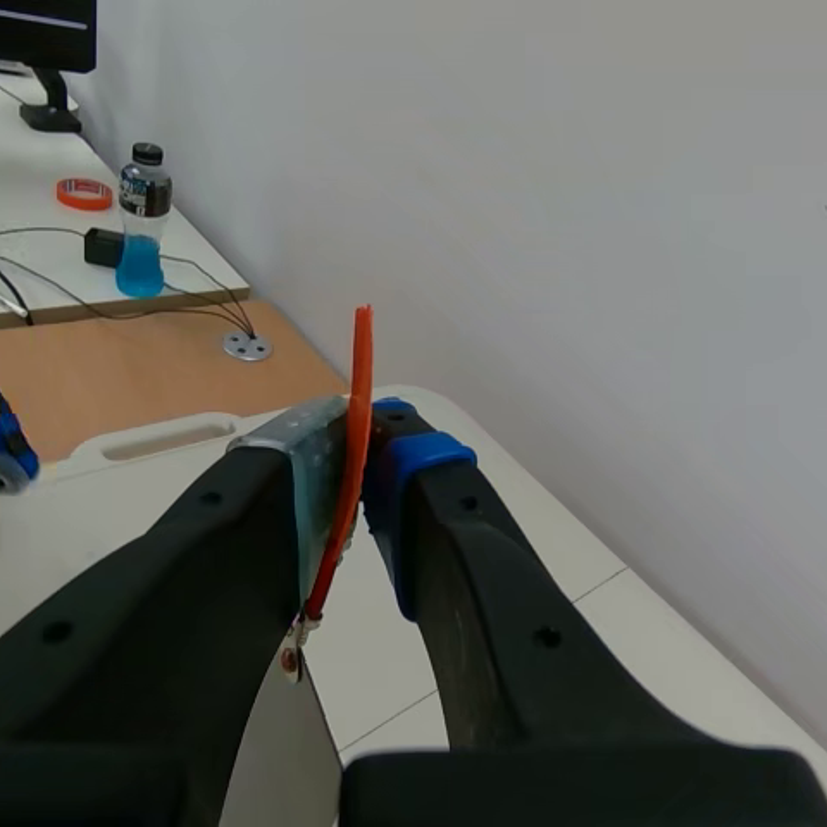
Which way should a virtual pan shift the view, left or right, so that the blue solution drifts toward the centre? Left
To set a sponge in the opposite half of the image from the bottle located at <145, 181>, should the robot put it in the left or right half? Right
